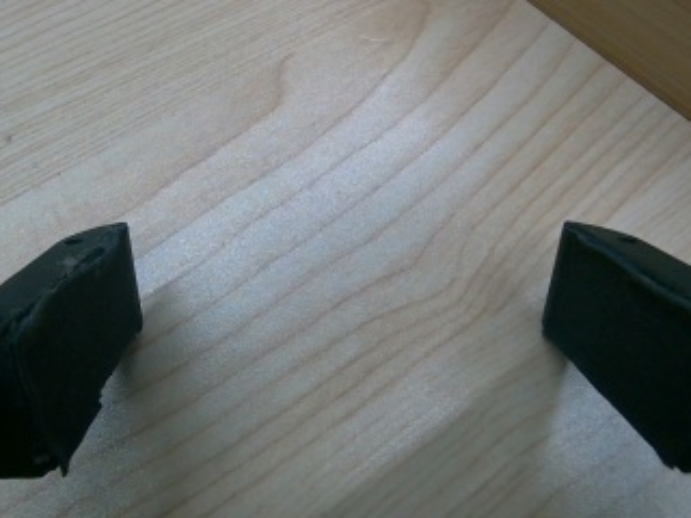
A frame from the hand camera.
Tell me how far into the scene the point at (383,339) sits, measured from the camera.
Answer:
~3.8 in
Looking at this photo, what's the depth of the point at (417,236)?
Answer:
~4.3 in
Find the depth of the point at (668,93).
Answer:
~5.0 in
Estimate the distance between the camera and the point at (122,396).
Answer:
~3.5 in
Depth to the point at (147,186), please.
Answer:
~4.2 in
